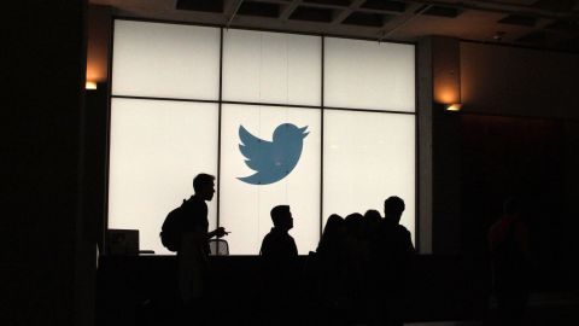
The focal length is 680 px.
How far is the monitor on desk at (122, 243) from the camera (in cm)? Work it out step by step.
Opposite edges: (105, 242), (139, 242)
Real span ≈ 36.0 cm
Span in pixels = 139 − 105 = 34 px
Depth = focal length × real span / span in pixels = 680 × 36.0 / 34 = 720.0 cm
